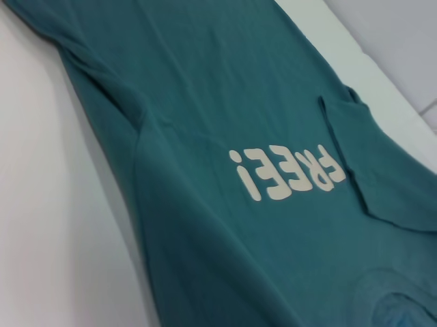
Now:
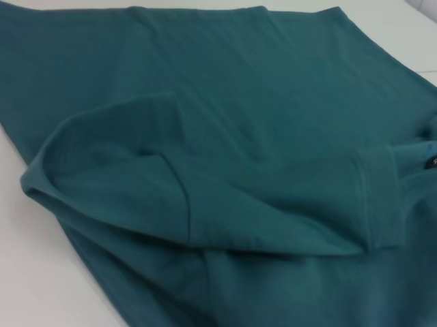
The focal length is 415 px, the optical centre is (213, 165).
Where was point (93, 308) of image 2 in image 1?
[34, 74]
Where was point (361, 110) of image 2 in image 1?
[254, 37]
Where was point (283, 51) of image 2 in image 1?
out of view
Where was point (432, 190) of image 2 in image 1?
[291, 99]
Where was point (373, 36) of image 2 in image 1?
out of view
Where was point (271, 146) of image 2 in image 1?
[182, 32]
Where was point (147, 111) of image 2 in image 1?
out of view
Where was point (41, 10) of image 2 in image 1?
out of view
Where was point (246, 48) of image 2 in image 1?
out of view
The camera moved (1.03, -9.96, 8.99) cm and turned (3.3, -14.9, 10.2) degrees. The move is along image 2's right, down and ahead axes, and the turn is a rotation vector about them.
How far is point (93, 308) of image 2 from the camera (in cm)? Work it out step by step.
Same point in image 1: (34, 74)
Lens distortion: small
With the camera's turn undone = (34, 74) rotated by (-3.3, 14.9, -10.2) degrees = (142, 126)
Shift in y = 126 - 308 = -182 px
Pixels from centre = 126 - 165 = -39 px
Depth = (focal length * move down - pixels from centre * move ahead) / shift = (415 * (-9.96) - (-39) * 8.99) / (-182) = (-4133.4 - (-350.61)) / (-182) = -3782.79 / (-182) = 20.8 cm
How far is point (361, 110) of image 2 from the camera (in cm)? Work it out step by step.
Same point in image 1: (254, 37)
Lens distortion: small
With the camera's turn undone = (254, 37) rotated by (-3.3, 14.9, -10.2) degrees = (343, 41)
Shift in y = 41 - 110 = -69 px
Pixels from centre = 41 - 165 = -124 px
Depth = (focal length * move down - pixels from centre * move ahead) / shift = (415 * (-9.96) - (-124) * 8.99) / (-69) = (-4133.4 - (-1114.76)) / (-69) = -3018.64 / (-69) = 43.7 cm
